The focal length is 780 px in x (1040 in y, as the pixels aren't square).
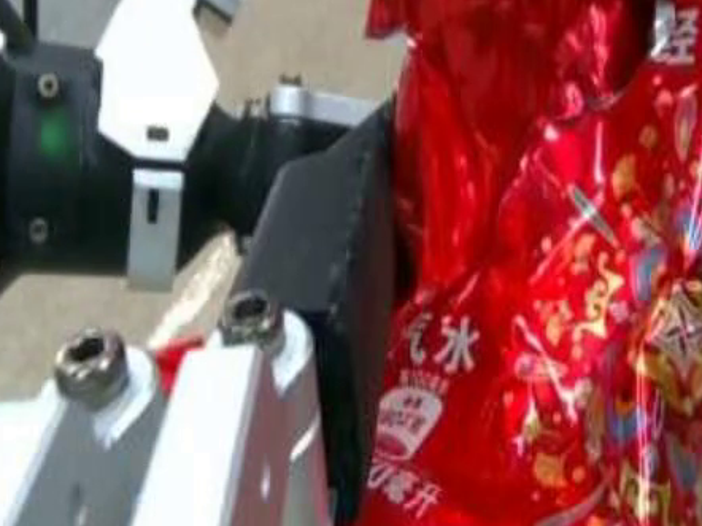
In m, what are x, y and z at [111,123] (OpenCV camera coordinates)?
(-0.064, -0.030, 0.226)

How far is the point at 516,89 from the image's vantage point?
0.114 metres

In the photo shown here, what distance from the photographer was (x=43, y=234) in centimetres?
23.4

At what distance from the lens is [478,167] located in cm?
11.7

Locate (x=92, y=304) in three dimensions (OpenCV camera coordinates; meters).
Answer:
(-0.306, 0.034, 1.028)

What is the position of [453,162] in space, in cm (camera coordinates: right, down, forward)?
(1.6, -1.2, 11.7)

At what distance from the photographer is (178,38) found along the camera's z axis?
235 mm

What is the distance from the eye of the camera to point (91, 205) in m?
0.230

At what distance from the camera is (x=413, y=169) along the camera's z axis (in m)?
0.119

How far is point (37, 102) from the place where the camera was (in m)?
0.226

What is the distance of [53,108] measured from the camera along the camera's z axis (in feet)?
0.742

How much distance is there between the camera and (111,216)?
0.759 ft
